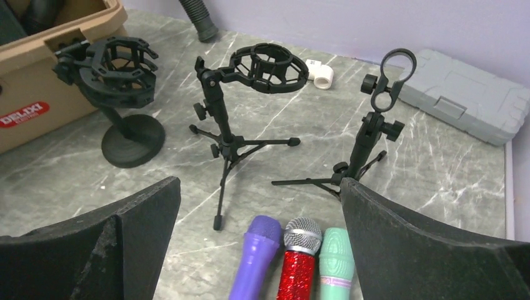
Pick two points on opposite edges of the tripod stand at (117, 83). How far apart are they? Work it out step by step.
True span ~ 19.2 cm
Edge pixels: (94, 43), (157, 152)
Span in the image = sqrt((157 - 94)**2 + (152 - 43)**2) = 126 px
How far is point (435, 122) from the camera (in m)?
0.484
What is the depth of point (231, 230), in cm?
39.8
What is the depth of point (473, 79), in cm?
46.9
